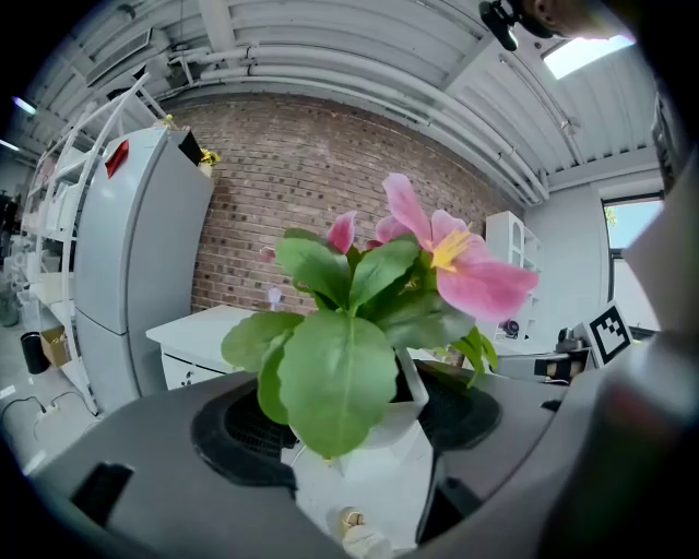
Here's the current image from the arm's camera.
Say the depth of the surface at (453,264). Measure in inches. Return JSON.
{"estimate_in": 2.9}
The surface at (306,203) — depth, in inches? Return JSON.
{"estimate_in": 39.8}
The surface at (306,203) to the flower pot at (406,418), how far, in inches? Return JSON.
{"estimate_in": 45.4}
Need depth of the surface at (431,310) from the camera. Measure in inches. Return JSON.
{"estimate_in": 2.9}
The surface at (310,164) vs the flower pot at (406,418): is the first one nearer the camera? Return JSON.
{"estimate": false}
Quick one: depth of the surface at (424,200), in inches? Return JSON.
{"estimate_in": 47.4}
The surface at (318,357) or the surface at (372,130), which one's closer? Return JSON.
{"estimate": "surface at (318,357)"}
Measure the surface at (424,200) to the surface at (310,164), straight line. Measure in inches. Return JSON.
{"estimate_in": 36.2}
